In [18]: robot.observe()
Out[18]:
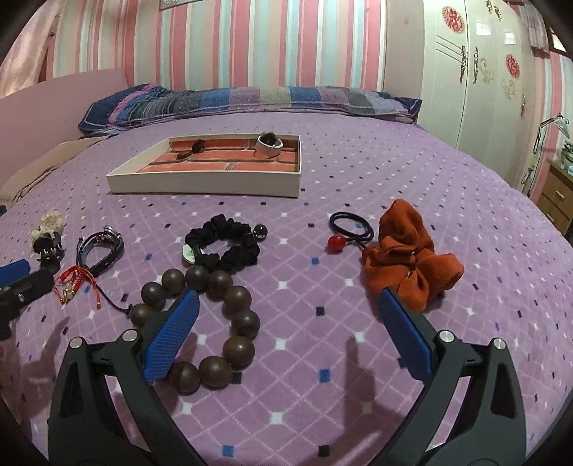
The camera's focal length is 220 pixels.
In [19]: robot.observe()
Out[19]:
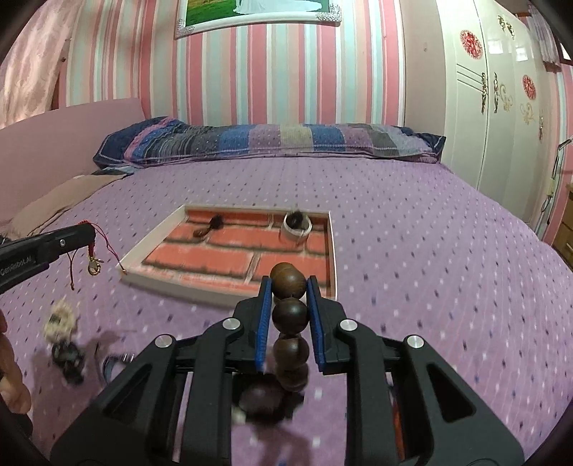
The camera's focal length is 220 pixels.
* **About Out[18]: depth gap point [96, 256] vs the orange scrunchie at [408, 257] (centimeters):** 2.7
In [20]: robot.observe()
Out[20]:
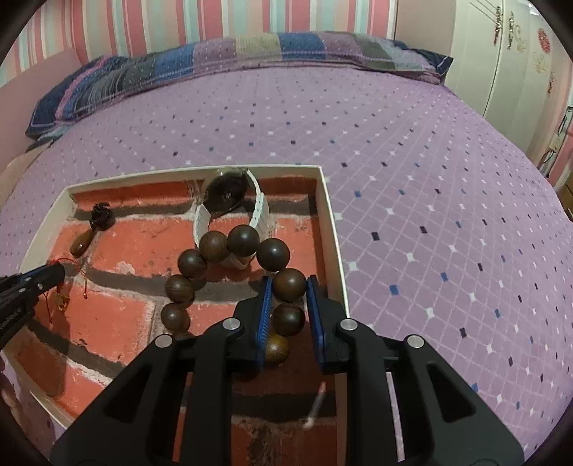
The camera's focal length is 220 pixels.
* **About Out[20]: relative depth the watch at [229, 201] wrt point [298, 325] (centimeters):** 6.1
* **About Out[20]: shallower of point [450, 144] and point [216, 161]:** point [216, 161]
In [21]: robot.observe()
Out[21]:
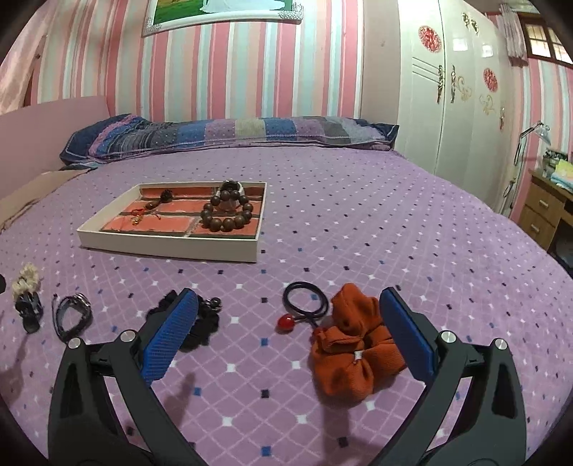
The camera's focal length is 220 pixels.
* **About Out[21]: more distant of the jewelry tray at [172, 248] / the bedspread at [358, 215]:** bedspread
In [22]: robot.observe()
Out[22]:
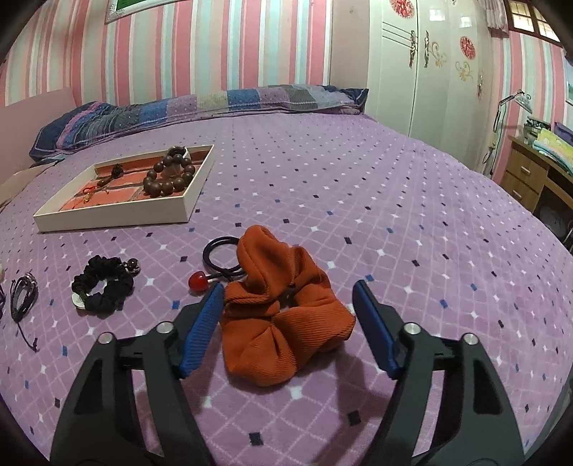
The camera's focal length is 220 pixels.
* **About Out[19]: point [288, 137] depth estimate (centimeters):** 108.0
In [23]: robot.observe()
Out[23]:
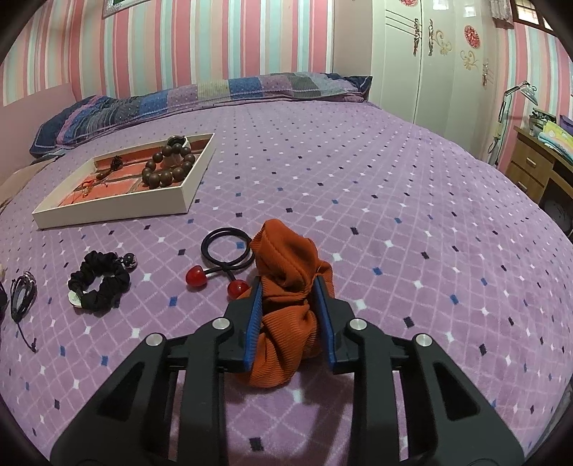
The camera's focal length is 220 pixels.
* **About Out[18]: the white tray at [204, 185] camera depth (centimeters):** 28.9
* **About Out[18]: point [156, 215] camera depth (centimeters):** 24.7
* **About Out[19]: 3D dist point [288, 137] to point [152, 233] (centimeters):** 89.5
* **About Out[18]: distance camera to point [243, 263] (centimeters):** 18.3
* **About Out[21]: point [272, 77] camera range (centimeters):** 147.6
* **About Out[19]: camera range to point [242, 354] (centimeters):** 6.4
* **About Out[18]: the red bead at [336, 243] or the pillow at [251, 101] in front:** red bead
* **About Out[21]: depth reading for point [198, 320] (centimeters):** 17.9
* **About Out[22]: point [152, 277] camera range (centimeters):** 16.9
